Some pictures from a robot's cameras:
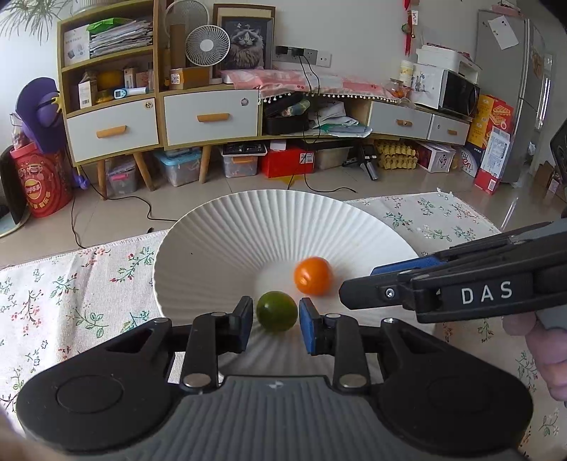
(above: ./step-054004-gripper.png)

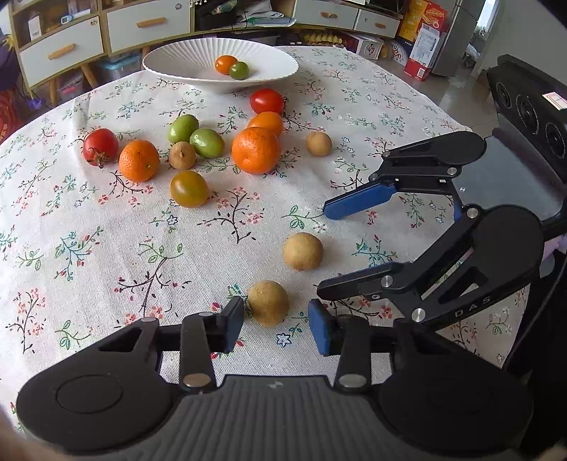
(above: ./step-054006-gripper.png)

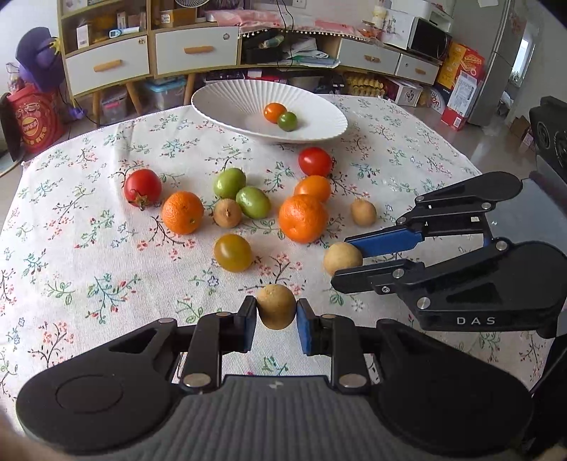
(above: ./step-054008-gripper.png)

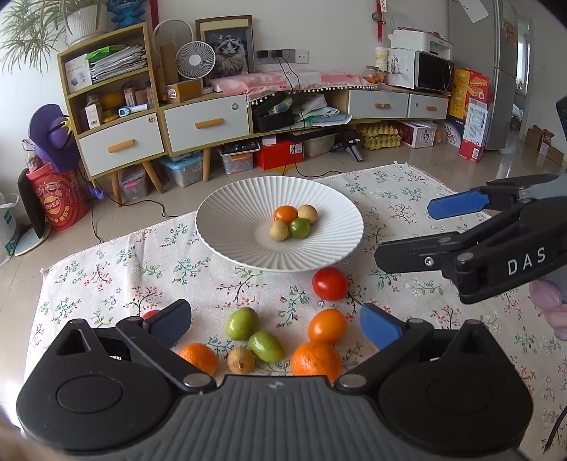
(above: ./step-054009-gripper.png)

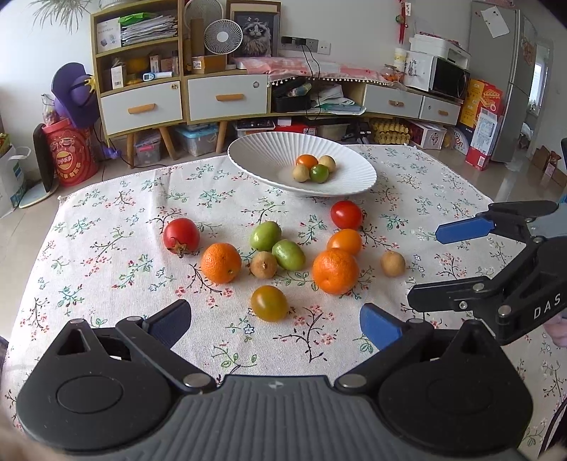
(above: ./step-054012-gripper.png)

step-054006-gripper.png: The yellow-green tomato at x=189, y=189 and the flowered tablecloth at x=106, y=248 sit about 0.080 m from each other.
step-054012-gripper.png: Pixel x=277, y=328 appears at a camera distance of 0.207 m.
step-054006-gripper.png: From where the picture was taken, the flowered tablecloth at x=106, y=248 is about 0.172 m away.
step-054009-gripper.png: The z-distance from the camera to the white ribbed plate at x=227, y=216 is 0.345 m.
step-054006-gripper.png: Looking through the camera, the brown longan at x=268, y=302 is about 0.149 m away.
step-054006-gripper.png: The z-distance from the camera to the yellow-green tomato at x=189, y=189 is 0.185 m.
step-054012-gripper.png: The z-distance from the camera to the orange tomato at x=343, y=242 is 0.250 m.
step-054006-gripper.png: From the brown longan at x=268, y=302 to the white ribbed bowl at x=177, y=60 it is 0.355 m.
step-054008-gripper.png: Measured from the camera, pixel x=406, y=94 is 1.402 m away.
